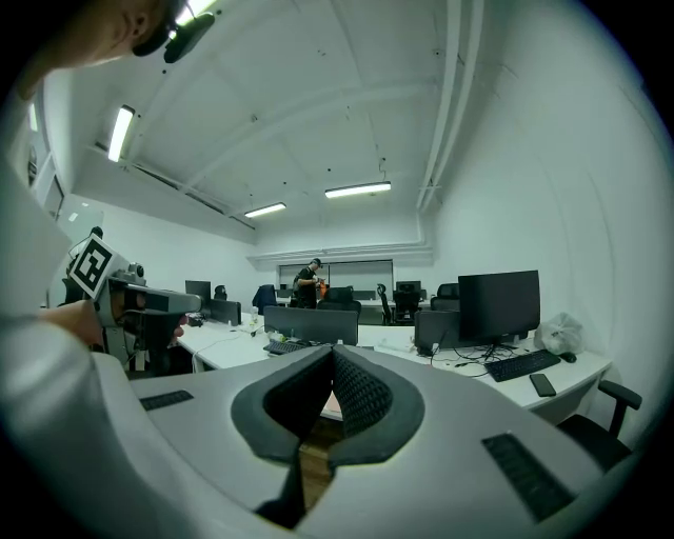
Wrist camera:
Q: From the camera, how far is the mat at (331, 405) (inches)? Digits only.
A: 18.4
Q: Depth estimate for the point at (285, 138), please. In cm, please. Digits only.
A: 207.2
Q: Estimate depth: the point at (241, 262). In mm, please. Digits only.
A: 4499
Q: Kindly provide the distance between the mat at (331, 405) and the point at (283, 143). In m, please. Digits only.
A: 3.168
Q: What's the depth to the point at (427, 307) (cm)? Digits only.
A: 328.9
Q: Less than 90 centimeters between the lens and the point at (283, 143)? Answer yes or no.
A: no
